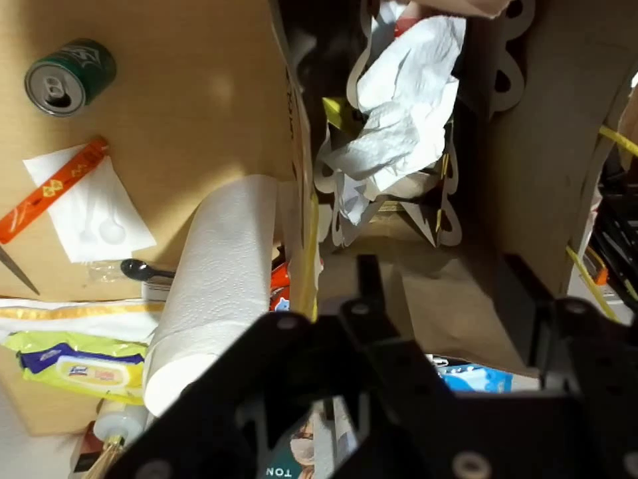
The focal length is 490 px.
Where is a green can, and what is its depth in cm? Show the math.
Location: (68, 79)
Edge pixels: (55, 50), (87, 105)
Apparent size = sqrt((87 - 55)^2 + (105 - 50)^2) = 64 px
True size ≈ 6.0 cm
Depth = focal length * true size / apparent size = 490 * 6.0 / 64 = 45.9 cm
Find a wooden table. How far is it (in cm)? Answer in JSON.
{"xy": [191, 74], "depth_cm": 57.3}
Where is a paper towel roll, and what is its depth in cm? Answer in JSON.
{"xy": [221, 253], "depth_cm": 51.1}
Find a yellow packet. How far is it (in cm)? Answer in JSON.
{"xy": [81, 373], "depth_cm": 75.9}
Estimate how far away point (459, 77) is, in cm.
47.6
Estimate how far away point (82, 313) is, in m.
0.721
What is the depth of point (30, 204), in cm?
63.4
